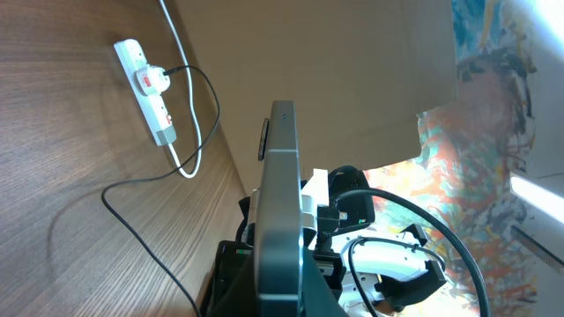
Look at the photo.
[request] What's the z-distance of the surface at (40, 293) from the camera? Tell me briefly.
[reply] In this image, the depth of the surface at (40, 293) is roughly 288 mm.
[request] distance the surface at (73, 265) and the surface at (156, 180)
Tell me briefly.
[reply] The 3D distance between the surface at (73, 265) and the surface at (156, 180) comes to 220 mm.
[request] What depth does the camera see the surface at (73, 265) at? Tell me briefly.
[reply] The surface at (73, 265) is at a depth of 329 mm.
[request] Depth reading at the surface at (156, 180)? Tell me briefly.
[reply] Relative to the camera, the surface at (156, 180) sits at a depth of 532 mm.
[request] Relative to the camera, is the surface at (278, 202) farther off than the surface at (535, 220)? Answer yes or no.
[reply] No.
